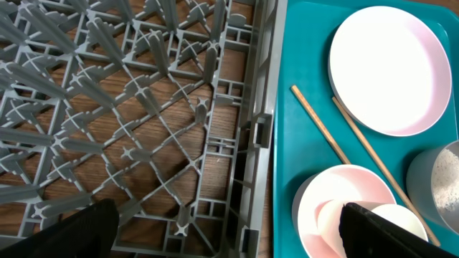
Nearer to the end effector: the wooden chopstick at (361, 136) or the teal tray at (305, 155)?
Answer: the teal tray
